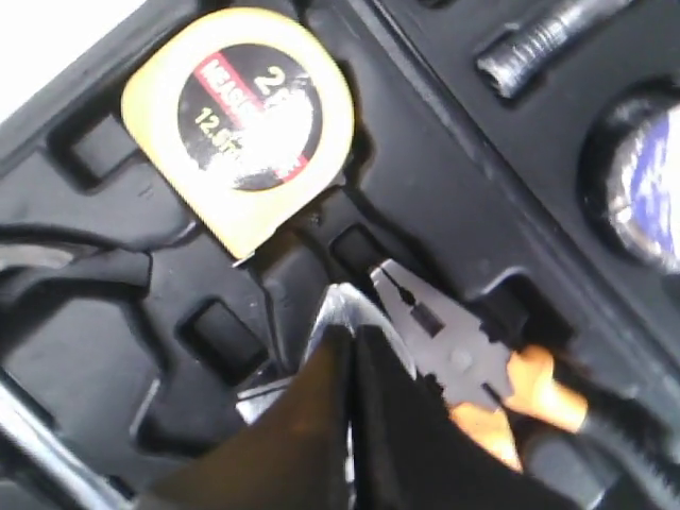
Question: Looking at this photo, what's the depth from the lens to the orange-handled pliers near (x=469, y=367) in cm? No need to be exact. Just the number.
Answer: 17

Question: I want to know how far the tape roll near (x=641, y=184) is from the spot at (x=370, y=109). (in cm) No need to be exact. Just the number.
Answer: 8

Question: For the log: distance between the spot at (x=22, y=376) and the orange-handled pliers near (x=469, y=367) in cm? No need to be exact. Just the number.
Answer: 14

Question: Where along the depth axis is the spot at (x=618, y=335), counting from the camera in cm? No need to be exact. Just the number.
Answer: 17

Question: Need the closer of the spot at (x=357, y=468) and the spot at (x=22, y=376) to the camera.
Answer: spot at (x=357, y=468)

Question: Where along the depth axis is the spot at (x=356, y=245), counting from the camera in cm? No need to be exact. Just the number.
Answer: 18

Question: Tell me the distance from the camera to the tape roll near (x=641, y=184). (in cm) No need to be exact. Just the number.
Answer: 16

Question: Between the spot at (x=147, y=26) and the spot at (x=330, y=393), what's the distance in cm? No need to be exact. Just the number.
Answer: 12

